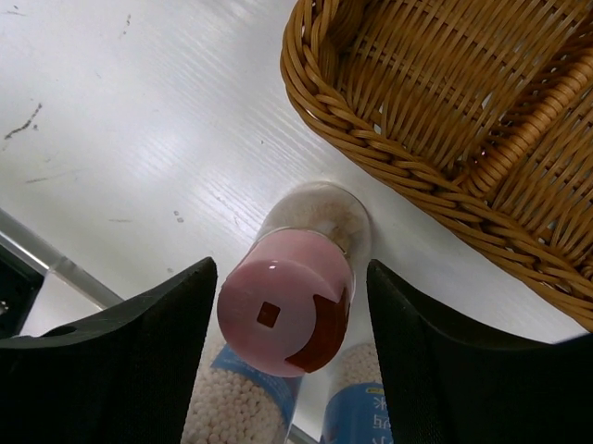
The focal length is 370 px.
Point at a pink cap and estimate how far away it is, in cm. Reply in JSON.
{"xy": [283, 309], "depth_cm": 12.4}
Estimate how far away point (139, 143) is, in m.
0.233
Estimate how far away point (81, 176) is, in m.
0.247
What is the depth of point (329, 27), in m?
0.143
